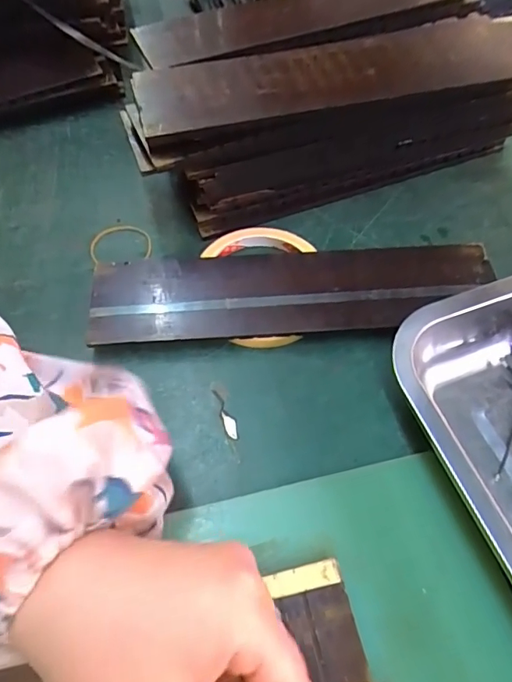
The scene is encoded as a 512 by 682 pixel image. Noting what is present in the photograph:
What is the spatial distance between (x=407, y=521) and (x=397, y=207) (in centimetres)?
24.1

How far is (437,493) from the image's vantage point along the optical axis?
0.267 metres

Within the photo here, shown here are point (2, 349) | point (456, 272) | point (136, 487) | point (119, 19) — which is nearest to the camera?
point (136, 487)

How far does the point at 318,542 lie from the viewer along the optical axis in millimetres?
254

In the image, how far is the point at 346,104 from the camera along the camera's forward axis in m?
0.312

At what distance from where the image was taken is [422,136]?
0.382 meters

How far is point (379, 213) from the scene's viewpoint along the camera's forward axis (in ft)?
1.257

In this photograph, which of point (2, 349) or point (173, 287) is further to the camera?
point (173, 287)

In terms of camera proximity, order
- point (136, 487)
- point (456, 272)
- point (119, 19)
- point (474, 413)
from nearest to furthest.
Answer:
point (136, 487) → point (474, 413) → point (456, 272) → point (119, 19)

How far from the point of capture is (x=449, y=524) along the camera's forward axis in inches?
10.16

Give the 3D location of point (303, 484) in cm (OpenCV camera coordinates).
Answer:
(2.6, 7.9, 26.9)

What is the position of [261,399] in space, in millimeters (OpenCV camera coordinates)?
(4, 36, 299)

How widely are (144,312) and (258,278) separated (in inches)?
3.09

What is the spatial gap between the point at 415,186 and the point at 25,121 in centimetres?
33.8

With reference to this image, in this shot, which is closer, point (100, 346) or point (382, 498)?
point (382, 498)

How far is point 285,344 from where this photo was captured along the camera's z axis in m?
0.319

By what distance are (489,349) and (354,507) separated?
127 millimetres

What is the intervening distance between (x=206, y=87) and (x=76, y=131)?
6.70 inches

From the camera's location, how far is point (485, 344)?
11.66 inches

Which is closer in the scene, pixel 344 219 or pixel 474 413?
pixel 474 413

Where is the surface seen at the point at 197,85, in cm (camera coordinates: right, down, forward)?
(-3.8, -16.4, 31.3)

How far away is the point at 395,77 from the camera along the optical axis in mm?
325

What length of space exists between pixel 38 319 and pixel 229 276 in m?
0.131
